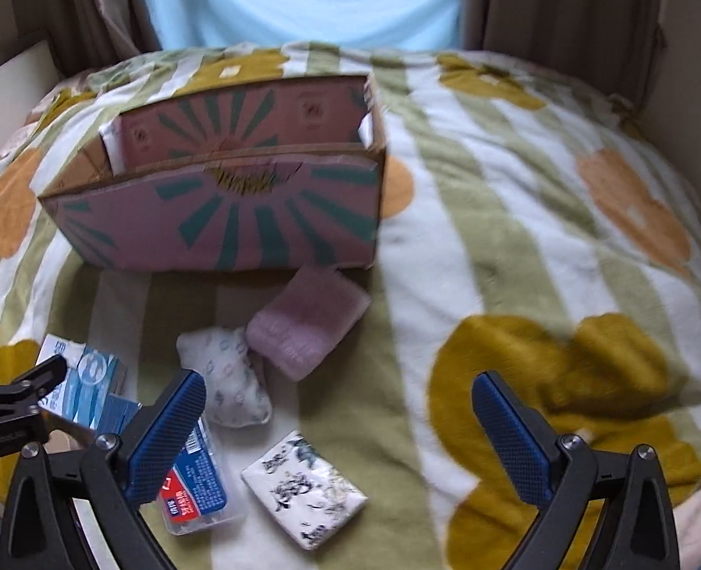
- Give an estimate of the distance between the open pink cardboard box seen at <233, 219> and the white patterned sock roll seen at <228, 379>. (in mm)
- about 107 millimetres
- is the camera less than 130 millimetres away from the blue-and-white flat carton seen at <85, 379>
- nope
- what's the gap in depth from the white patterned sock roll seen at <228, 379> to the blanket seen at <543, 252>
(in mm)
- about 61 millimetres
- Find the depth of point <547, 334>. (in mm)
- about 197 millimetres
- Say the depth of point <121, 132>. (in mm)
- about 282 millimetres
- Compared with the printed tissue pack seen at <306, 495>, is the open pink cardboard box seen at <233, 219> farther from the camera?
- yep
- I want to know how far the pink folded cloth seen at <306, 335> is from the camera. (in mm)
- about 193 millimetres
